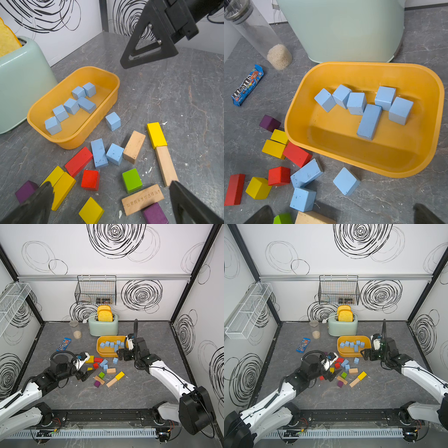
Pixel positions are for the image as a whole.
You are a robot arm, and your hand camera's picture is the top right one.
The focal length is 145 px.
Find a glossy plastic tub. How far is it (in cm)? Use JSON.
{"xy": [364, 71], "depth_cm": 26.7}
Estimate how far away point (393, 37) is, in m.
0.266
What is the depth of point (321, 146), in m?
0.295
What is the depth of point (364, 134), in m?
0.258
